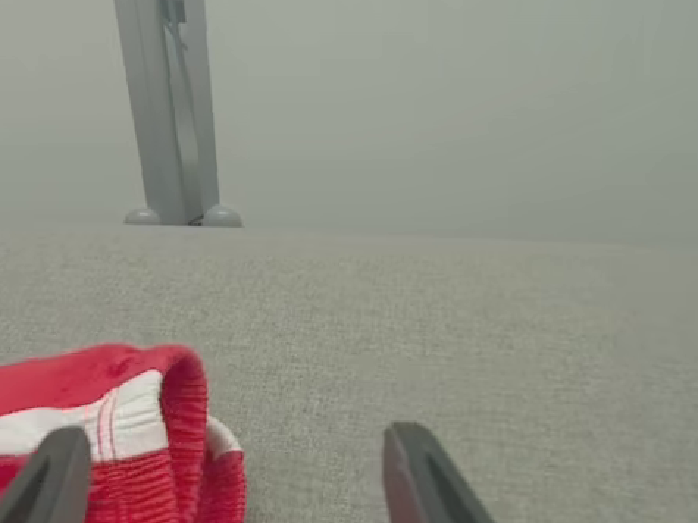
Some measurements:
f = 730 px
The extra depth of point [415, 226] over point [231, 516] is 0.509 m.
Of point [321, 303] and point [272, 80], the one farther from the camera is point [272, 80].
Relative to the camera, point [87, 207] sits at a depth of 0.711 m.
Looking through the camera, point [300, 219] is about 0.712 m away.
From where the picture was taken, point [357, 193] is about 0.694 m away.
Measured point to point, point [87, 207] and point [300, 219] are 0.213 m apart.
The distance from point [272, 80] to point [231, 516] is 0.507 m.
